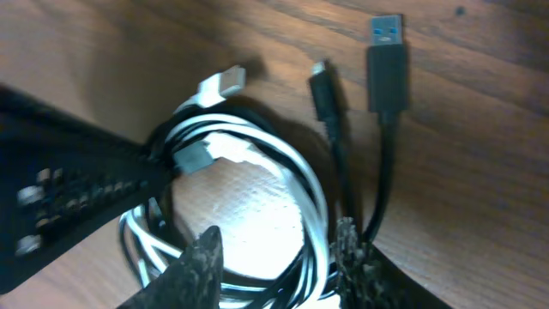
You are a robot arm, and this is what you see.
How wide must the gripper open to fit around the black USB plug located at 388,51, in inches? About 0.6 in
